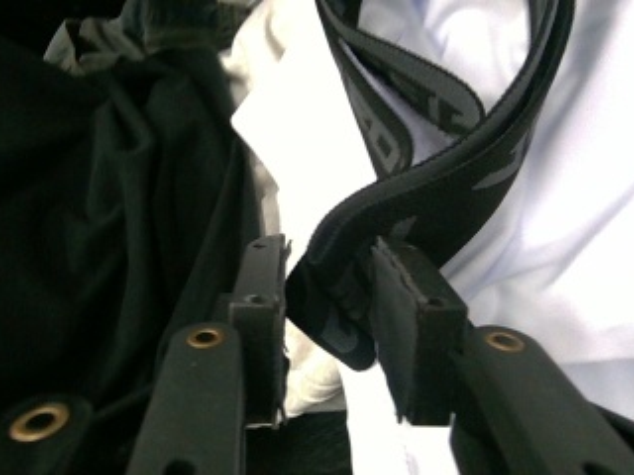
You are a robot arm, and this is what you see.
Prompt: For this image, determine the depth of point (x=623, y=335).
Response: about 11.6 cm

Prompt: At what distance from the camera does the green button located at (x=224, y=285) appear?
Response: not in view

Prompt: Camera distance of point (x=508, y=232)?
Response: about 12.5 cm

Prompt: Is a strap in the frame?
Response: yep

